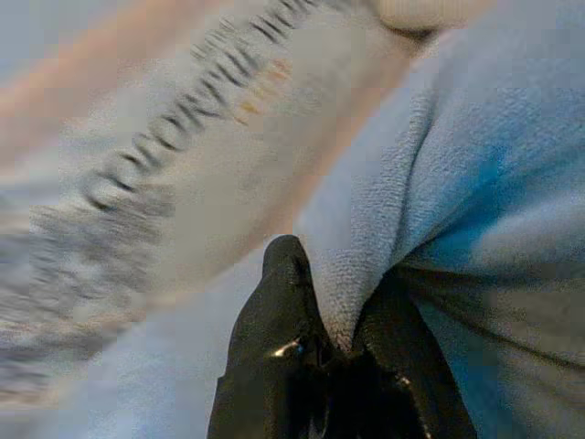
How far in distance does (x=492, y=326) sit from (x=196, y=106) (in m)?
0.583

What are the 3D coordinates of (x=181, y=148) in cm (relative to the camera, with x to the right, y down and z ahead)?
(-17.0, -10.7, 57.3)

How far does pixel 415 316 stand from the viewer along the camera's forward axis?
63mm

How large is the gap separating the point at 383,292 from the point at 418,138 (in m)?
0.030

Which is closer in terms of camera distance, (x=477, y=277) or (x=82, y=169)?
(x=477, y=277)

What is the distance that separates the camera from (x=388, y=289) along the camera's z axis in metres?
0.066

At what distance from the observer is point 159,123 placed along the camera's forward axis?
564 millimetres

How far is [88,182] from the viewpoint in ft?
1.673

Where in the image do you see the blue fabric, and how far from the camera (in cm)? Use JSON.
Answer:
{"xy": [474, 183], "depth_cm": 6.8}

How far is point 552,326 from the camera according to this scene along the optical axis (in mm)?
74

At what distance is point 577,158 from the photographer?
6.3 cm

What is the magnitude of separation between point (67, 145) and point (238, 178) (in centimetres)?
24.6

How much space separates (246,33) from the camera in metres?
0.652

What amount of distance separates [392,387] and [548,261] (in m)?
0.040

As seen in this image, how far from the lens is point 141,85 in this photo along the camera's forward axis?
564mm

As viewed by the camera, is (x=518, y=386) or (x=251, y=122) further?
(x=251, y=122)

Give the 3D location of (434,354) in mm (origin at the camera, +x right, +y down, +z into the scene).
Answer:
(23, 22, 59)
